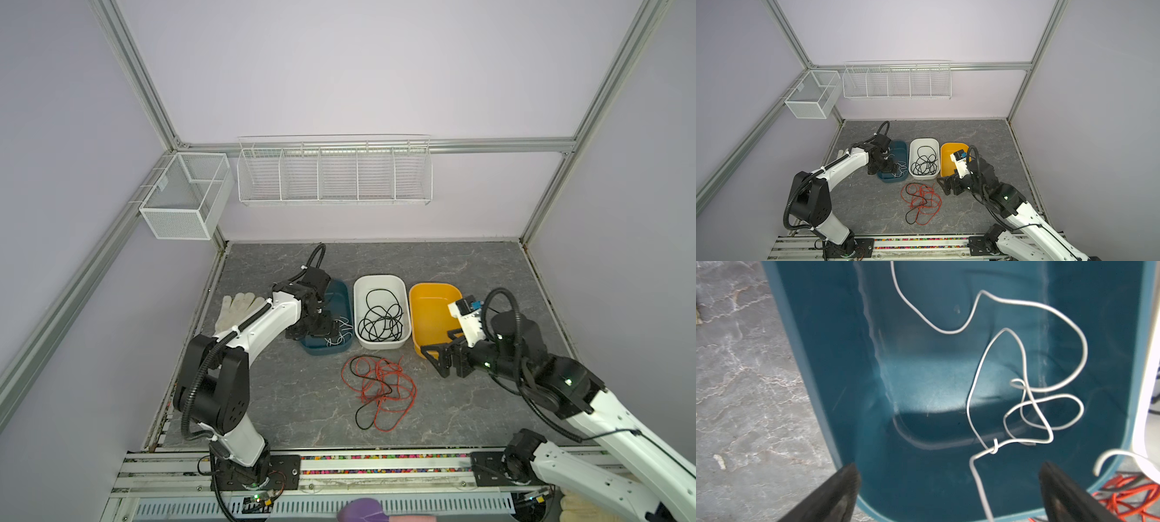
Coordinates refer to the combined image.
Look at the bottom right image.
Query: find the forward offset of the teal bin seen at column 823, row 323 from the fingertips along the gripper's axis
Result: 3.5 centimeters
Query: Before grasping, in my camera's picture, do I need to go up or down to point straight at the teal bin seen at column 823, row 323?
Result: up
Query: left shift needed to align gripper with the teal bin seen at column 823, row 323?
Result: yes
